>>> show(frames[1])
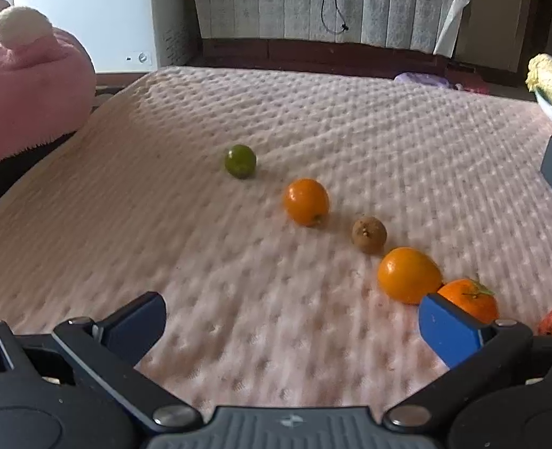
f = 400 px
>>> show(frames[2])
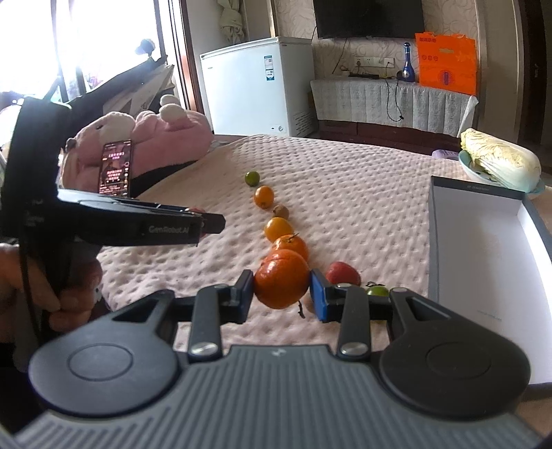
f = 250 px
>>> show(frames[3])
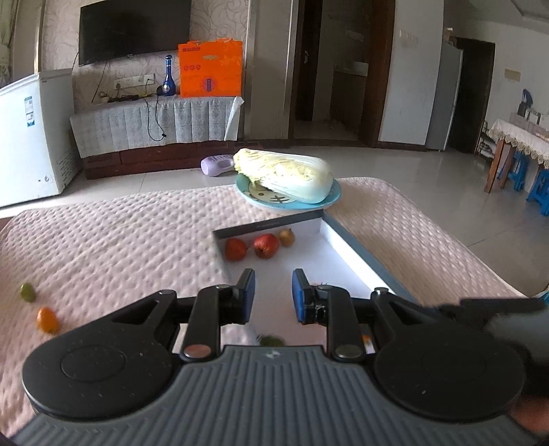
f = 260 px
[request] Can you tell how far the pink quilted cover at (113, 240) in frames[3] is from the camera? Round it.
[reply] 35 centimetres
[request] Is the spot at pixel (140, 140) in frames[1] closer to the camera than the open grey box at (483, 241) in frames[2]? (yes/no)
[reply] no
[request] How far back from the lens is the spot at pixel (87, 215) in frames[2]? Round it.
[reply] 11 centimetres
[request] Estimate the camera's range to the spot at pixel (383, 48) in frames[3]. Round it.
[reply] 198 centimetres
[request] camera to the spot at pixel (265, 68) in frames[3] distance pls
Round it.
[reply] 182 centimetres
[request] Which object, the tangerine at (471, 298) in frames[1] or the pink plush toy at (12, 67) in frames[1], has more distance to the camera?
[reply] the pink plush toy
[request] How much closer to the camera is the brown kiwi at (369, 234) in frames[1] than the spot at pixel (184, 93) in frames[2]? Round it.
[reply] 194 centimetres
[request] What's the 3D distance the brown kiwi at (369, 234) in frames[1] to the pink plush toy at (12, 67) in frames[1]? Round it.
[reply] 35 centimetres
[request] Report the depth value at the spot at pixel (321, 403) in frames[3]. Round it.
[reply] 4 centimetres
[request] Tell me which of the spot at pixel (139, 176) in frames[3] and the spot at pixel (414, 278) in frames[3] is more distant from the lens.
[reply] the spot at pixel (139, 176) in frames[3]
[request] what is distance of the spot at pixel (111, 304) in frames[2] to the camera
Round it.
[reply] 23 centimetres
